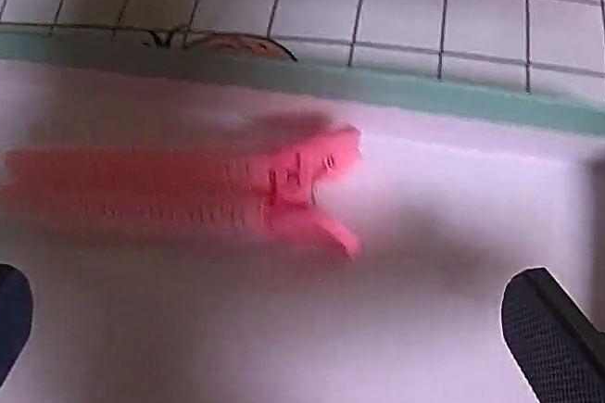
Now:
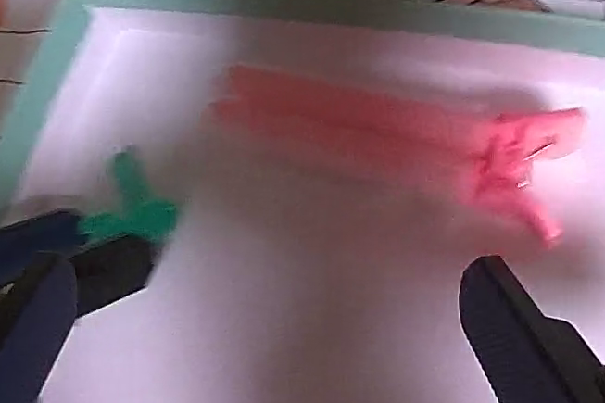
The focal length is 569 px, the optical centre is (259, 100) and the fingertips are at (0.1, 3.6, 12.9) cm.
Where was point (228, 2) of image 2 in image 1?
out of view
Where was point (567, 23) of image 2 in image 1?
[310, 69]
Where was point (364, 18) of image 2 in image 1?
[122, 65]
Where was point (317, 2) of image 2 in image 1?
[78, 48]
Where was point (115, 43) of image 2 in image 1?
out of view
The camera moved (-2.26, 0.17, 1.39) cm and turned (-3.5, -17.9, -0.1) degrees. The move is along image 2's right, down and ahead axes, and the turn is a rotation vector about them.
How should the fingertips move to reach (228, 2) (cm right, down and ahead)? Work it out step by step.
Match in image 1: out of view, so can't triangulate
Estimated depth ≈ 19.1 cm
Right of the camera = (x - centre x) · depth / focal length = (228 - 259) · 19.1 / 569 = -1.0 cm
Down from the camera = (y - centre y) · depth / focal length = (2 - 100) · 19.1 / 569 = -3.3 cm
From the fingertips = (right, down, depth) - fingertips = (-1.0, -3.3, 19.1) - (0.1, 3.6, 12.9) = (-1.1, -6.9, 6.2) cm
If I closed now, would that point be between the fingertips? no
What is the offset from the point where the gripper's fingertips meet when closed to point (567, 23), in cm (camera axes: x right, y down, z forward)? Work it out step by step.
Match in image 1: (310, 69)
Lens distortion: too large to triangulate
Estimated depth ≈ 12.8 cm
Right of the camera ≈ 7.8 cm
Down from the camera ≈ -2.0 cm
From the fingertips = (right, down, depth) - fingertips = (7.8, -2.0, 12.8) - (0.1, 3.6, 12.9) = (7.7, -5.6, -0.1) cm
If I closed now, would that point be between the fingertips? no
